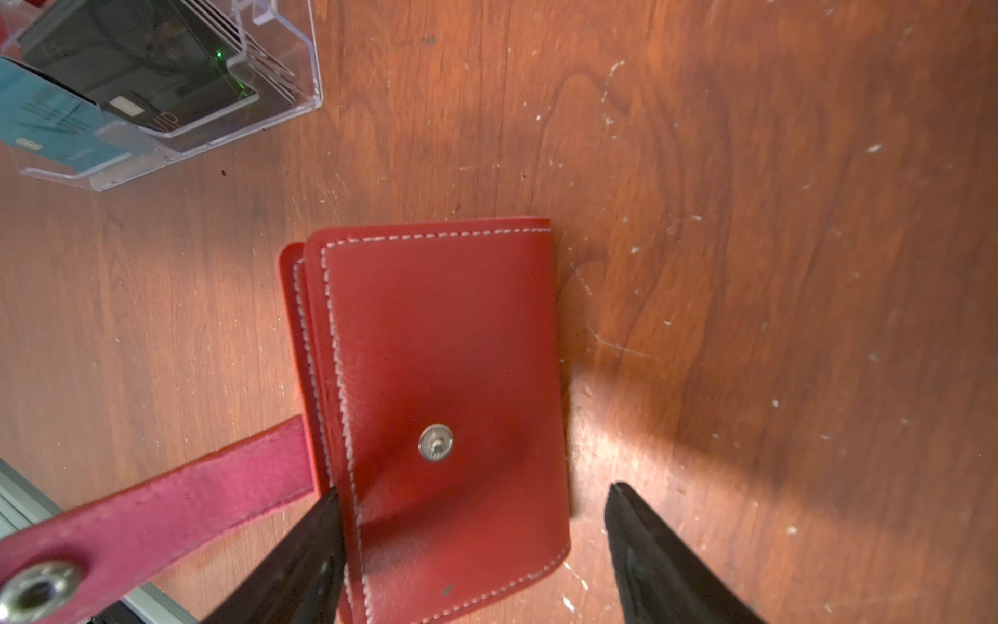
[INFO] shift to point the jaws at the red cover at x=421, y=306: left 1 cm, then up 5 cm
[INFO] depth at the red cover at x=421, y=306: 9 cm
